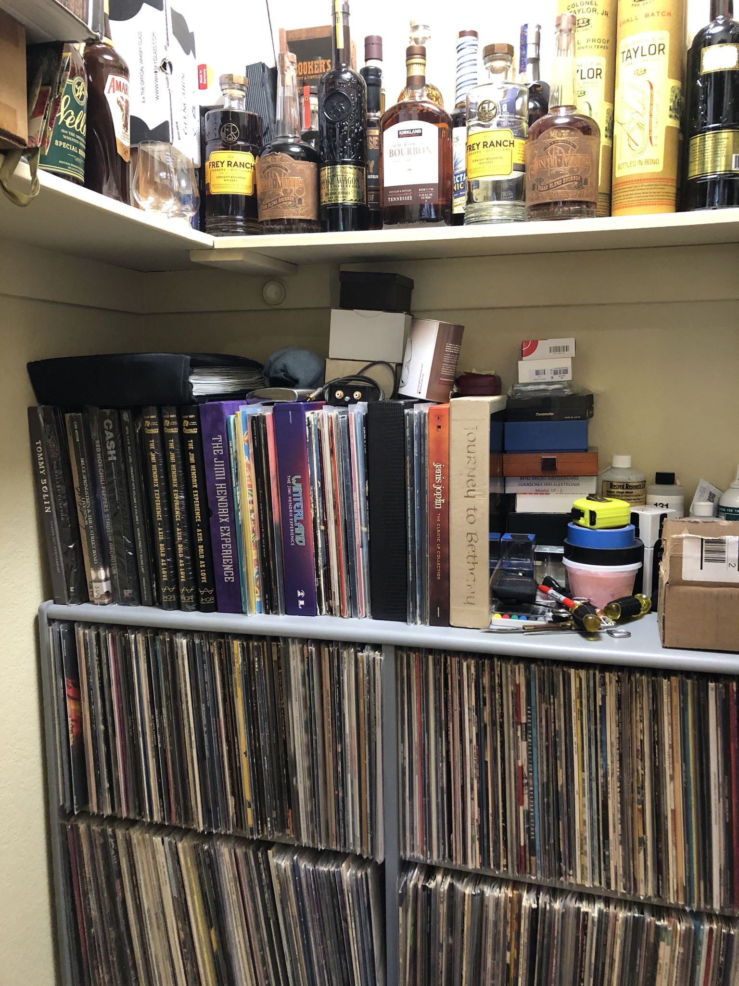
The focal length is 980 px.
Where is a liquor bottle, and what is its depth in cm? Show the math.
Pixel: (563, 144)
Opposite edges: (561, 217), (566, 14)
Size in pixels = √((566 − 561)² + (217 − 14)²) = 203 px
Actual size ≈ 29.2 cm
Distance = focal length × actual size ÷ size in pixels = 980 × 29.2 ÷ 203 = 141.0 cm
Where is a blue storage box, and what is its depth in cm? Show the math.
Pixel: (546, 436)
Opposite edges: (505, 436), (586, 436)
Size in pixels = 586 − 505 = 81 px
Actual size ≈ 13.2 cm
Distance = focal length × actual size ÷ size in pixels = 980 × 13.2 ÷ 81 = 159.7 cm
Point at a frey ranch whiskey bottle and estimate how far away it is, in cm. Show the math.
Pixel: (231, 163)
Opposite edges: (229, 235), (233, 75)
Size in pixels = √((233 − 229)² + (235 − 75)²) = 160 px
Actual size ≈ 25.6 cm
Distance = focal length × actual size ÷ size in pixels = 980 × 25.6 ÷ 160 = 156.8 cm
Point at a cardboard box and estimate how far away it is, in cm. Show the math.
Pixel: (367, 335)
Opposite edges: (329, 334), (407, 335)
Size in pixels = √((407 − 329)² + (335 − 334)²) = 78 px
Actual size ≈ 12.9 cm
Distance = focal length × actual size ÷ size in pixels = 980 × 12.9 ÷ 78 = 162.1 cm
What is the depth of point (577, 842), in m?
1.411
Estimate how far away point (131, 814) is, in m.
1.576
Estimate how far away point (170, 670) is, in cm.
152.8
